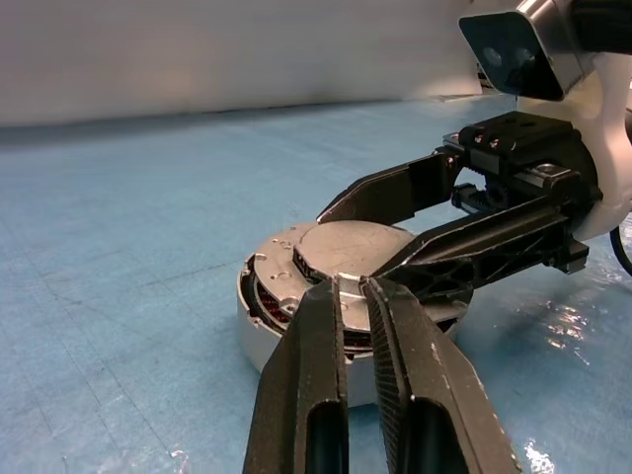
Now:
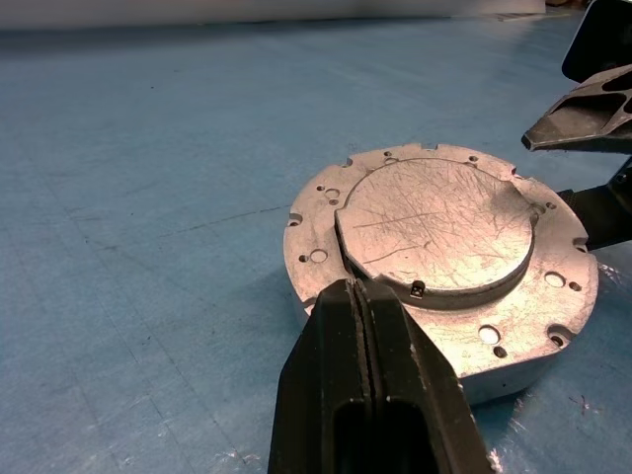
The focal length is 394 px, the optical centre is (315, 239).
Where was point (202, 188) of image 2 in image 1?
[160, 251]
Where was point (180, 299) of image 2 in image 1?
[131, 338]
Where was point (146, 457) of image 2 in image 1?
[91, 458]
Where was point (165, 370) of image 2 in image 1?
[113, 393]
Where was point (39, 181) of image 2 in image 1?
[19, 252]
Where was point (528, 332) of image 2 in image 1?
hidden
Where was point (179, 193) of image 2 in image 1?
[139, 256]
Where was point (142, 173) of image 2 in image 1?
[109, 242]
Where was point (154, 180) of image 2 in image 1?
[119, 247]
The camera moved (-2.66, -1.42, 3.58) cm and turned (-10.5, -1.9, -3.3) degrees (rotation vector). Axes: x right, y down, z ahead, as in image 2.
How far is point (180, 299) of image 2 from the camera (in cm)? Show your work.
Same point in image 1: (131, 338)
Lens distortion: small
Without the rotation = (131, 338) rotated by (10.5, 1.9, 3.3) degrees = (148, 253)
Shift in y = 253 - 299 = -46 px
Pixels from centre = 253 - 239 = 14 px
Depth = (focal length * move down - pixels from centre * move ahead) / shift = (394 * (-1.42) - 14 * 3.58) / (-46) = (-559.48 - 50.12) / (-46) = -609.6 / (-46) = 13.3 cm
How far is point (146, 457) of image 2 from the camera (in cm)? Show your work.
Same point in image 1: (91, 458)
Lens distortion: small
Without the rotation = (91, 458) rotated by (10.5, 1.9, 3.3) degrees = (115, 357)
Shift in y = 357 - 457 = -100 px
Pixels from centre = 357 - 239 = 118 px
Depth = (focal length * move down - pixels from centre * move ahead) / shift = (394 * (-1.42) - 118 * 3.58) / (-100) = (-559.48 - 422.44) / (-100) = -981.92 / (-100) = 9.8 cm
